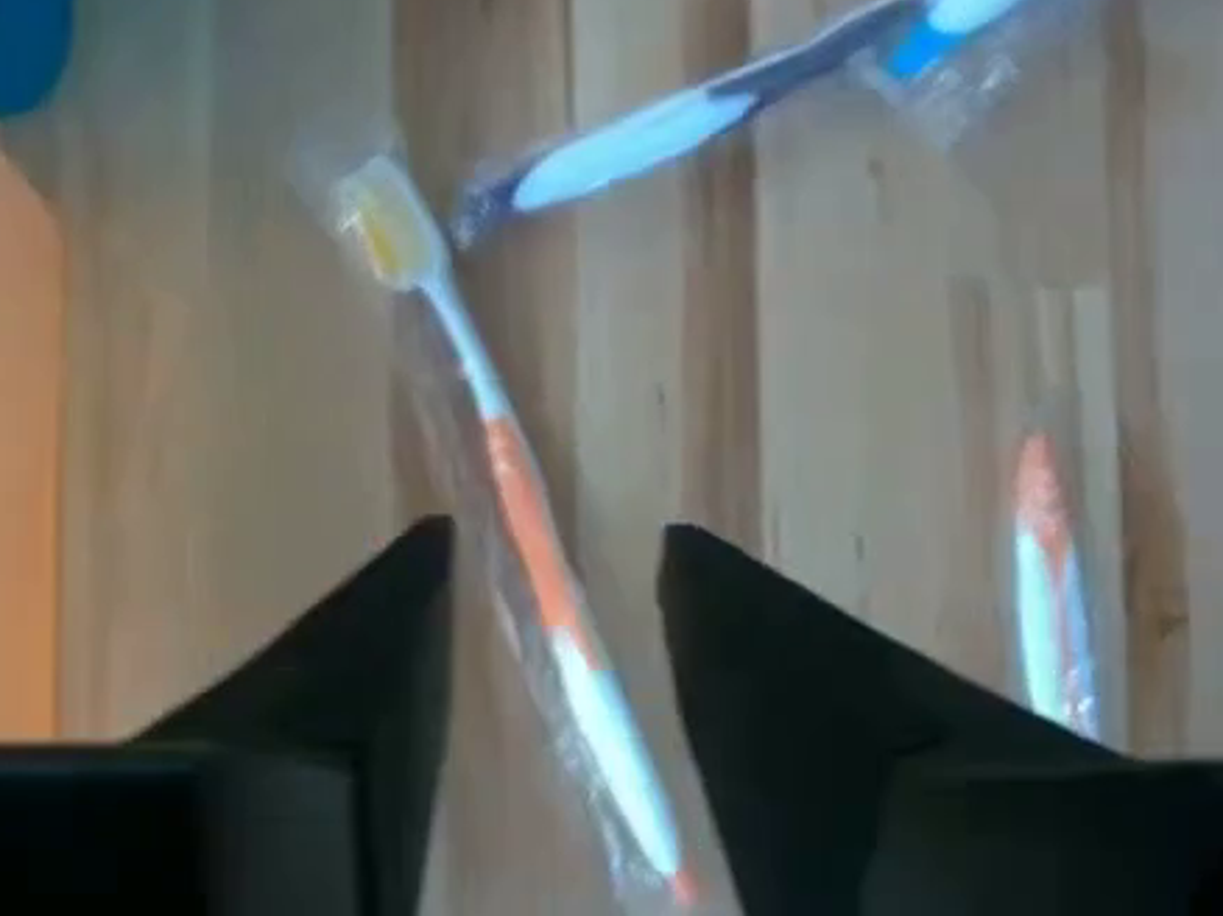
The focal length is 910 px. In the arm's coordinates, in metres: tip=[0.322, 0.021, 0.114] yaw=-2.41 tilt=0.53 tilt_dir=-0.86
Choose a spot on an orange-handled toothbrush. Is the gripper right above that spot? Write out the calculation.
Orange-handled toothbrush: at (517, 515)
Going straight down, the gripper lands at: (522, 584)
Error right in the image ≈ -0.002 m
Error up in the image ≈ 0.016 m
Image right, in the arm's axes = (cos(yaw), sin(yaw)) = (cos(-2.41), sin(-2.41)) = (-0.744, -0.668)
Image up, in the arm's axes = (-sin(yaw), cos(yaw)) = (0.668, -0.744)
Move = error right · image right + error up · image up = -0.002 · (-0.744, -0.668) + 0.016 · (0.668, -0.744) = (0.012, -0.011) m
New position = tip + move = (0.322, 0.021) + (0.012, -0.011) = (0.334, 0.010) m
Distance to move = √(0.012² + (-0.011)²) = 0.016 m
Lined up (within 0.02 m)? 0.016 < 0.02, so yes
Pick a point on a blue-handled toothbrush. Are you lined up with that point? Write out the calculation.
Blue-handled toothbrush: at (808, 79)
Going straight down, the gripper lands at: (522, 584)
Error right in the image ≈ 0.072 m
Error up in the image ≈ 0.122 m
Image right, in the arm's axes = (cos(yaw), sin(yaw)) = (cos(-2.41), sin(-2.41)) = (-0.744, -0.668)
Image up, in the arm's axes = (-sin(yaw), cos(yaw)) = (0.668, -0.744)
Move = error right · image right + error up · image up = 0.072 · (-0.744, -0.668) + 0.122 · (0.668, -0.744) = (0.028, -0.139) m
New position = tip + move = (0.322, 0.021) + (0.028, -0.139) = (0.350, -0.118) m
Distance to move = √(0.028² + (-0.139)²) = 0.142 m
Lined up (within 0.02 m)? 0.142 ≥ 0.02, so no
